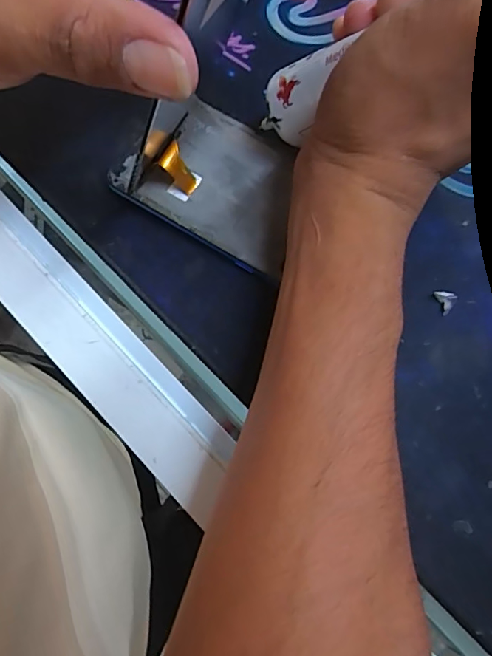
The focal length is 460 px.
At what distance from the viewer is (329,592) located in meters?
0.137

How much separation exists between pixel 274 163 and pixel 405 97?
0.378 ft

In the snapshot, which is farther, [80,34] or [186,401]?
[186,401]

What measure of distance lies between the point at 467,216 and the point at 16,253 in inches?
9.69

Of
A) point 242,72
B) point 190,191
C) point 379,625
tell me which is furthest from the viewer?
point 242,72

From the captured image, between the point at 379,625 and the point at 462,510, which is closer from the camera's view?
the point at 379,625

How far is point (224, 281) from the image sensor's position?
24.1 cm

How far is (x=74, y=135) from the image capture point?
0.262 m

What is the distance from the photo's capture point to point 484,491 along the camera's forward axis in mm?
220

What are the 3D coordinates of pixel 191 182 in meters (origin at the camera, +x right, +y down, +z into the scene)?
(-0.029, -0.078, 0.246)

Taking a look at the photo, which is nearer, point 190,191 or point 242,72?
point 190,191

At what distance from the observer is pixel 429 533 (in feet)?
0.702

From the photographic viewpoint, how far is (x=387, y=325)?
159mm

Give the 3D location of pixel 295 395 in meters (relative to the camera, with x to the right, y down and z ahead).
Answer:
(0.017, 0.023, 0.159)

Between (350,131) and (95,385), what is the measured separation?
16.3cm

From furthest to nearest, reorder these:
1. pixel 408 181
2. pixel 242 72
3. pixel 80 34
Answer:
pixel 242 72
pixel 408 181
pixel 80 34

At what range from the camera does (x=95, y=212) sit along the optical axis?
249mm

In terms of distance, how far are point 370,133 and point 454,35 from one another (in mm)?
35

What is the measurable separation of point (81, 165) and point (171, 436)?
0.515ft

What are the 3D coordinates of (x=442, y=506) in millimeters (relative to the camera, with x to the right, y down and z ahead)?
(93, 85, 218)

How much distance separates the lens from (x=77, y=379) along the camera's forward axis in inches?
9.02

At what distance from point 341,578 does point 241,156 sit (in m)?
0.207

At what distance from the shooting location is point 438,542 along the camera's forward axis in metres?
0.213
